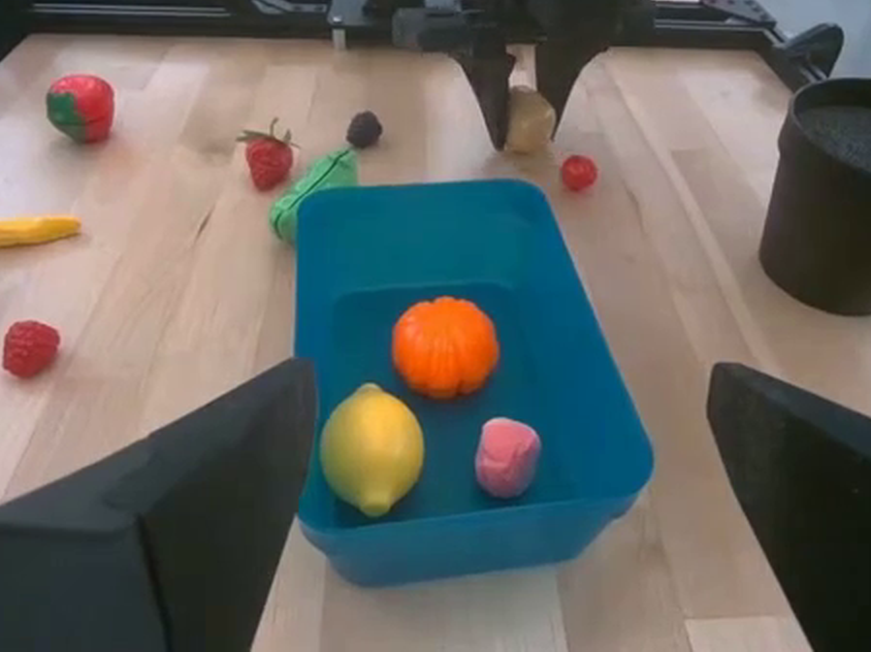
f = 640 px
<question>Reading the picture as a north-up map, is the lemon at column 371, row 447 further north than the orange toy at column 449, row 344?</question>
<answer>No.</answer>
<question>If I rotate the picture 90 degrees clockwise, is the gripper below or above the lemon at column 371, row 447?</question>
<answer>Below.</answer>
